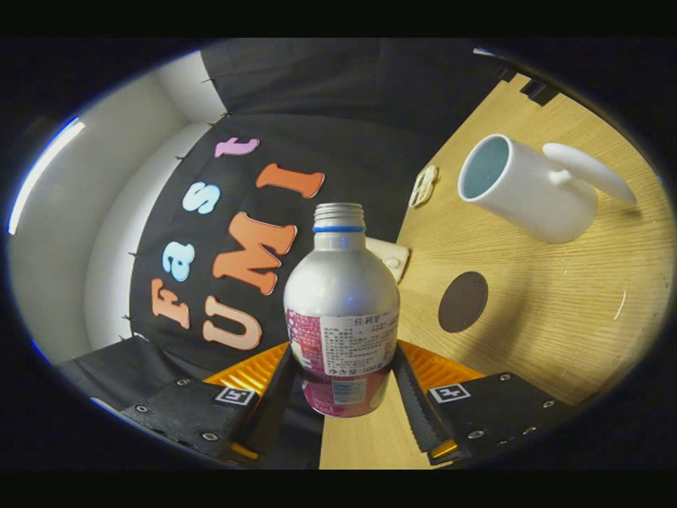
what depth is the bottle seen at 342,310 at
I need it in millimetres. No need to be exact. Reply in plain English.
The range from the camera to the bottle seen at 342,310 is 97 mm.
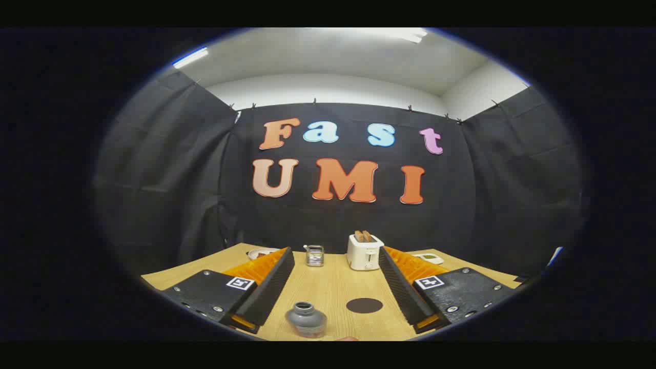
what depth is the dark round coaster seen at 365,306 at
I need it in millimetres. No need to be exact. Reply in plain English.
The range from the camera to the dark round coaster seen at 365,306 is 354 mm.
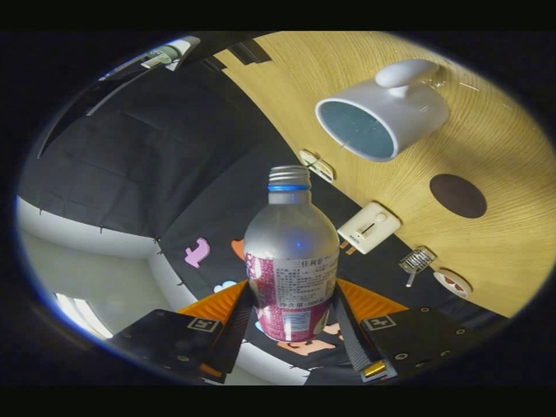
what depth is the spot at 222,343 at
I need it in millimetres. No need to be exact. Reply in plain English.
The range from the camera to the spot at 222,343 is 64 mm.
